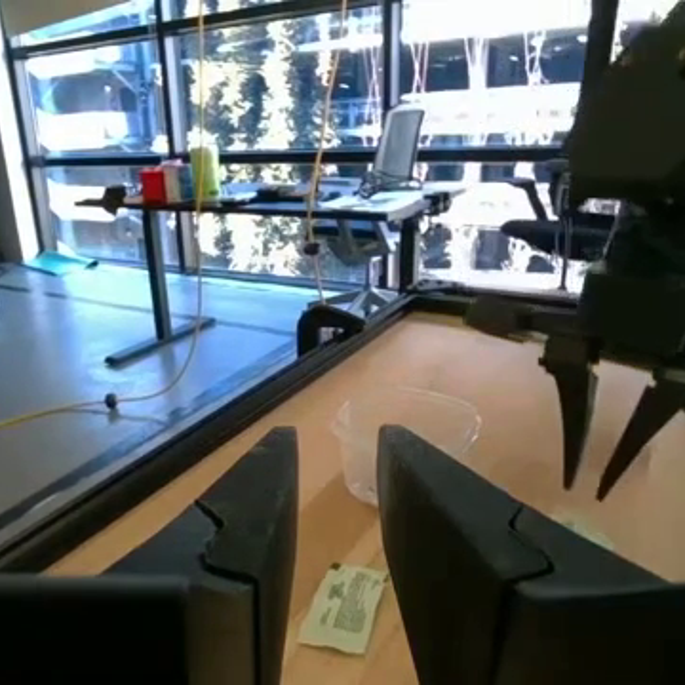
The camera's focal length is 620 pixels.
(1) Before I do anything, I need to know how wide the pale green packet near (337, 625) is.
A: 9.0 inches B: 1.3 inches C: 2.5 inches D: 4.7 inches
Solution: B
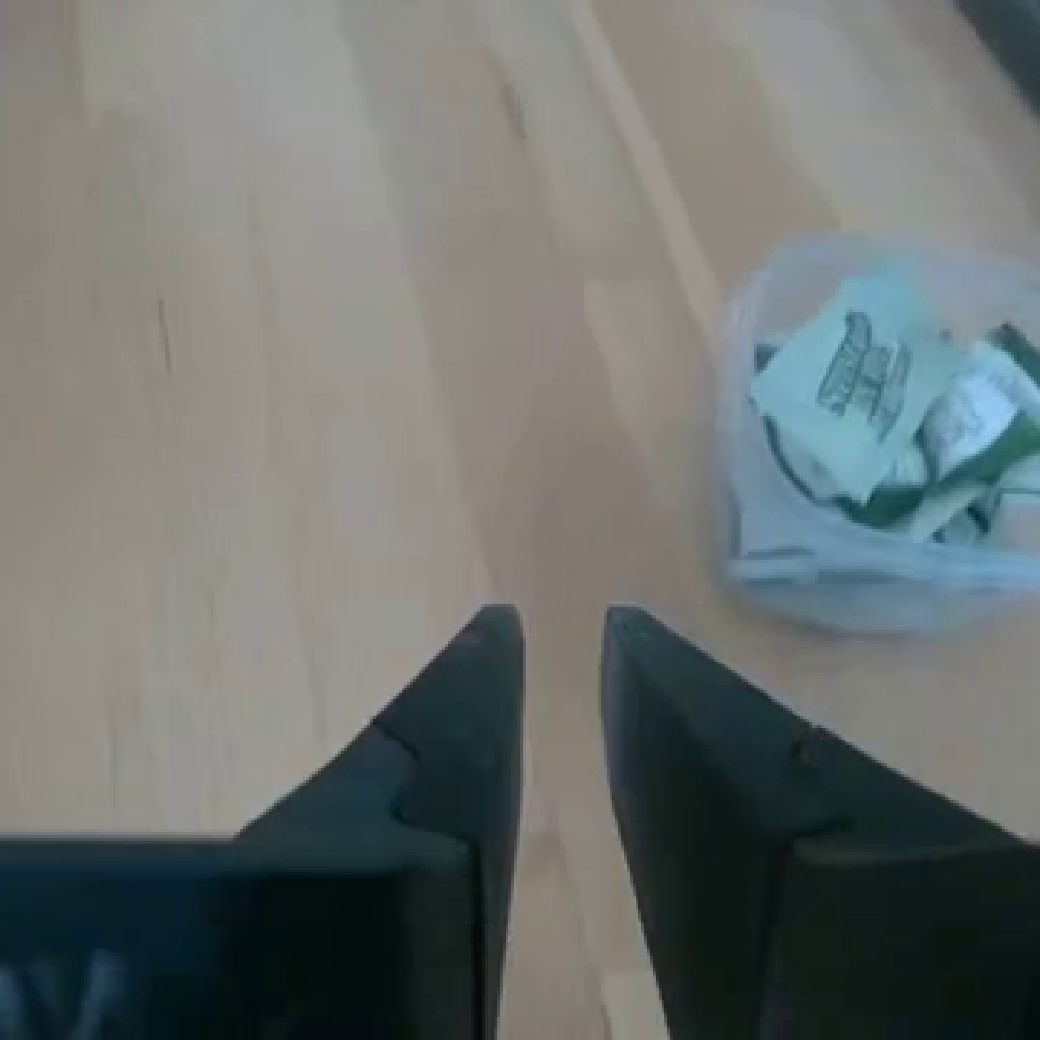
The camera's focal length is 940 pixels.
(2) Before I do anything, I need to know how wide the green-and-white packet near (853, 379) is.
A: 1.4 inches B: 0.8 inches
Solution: A
